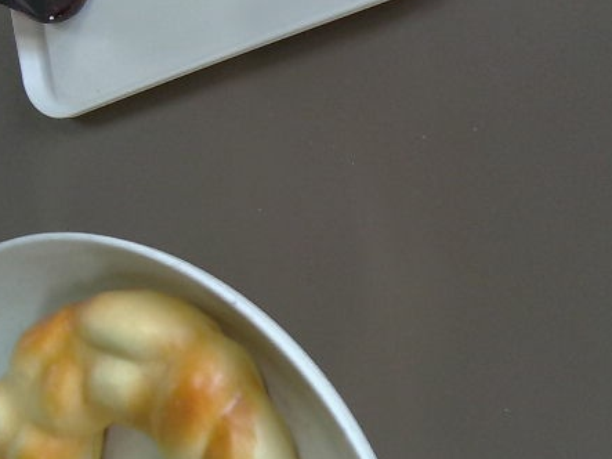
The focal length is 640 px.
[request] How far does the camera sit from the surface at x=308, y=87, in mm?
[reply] approximately 365mm
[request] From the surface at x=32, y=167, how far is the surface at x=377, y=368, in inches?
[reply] approximately 11.0in
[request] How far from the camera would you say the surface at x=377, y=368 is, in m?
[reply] approximately 0.350m
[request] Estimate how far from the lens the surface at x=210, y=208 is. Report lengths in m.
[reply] approximately 0.393m
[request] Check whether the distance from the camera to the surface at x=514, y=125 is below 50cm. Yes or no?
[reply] yes
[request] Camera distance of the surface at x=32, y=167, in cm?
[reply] approximately 45.4cm
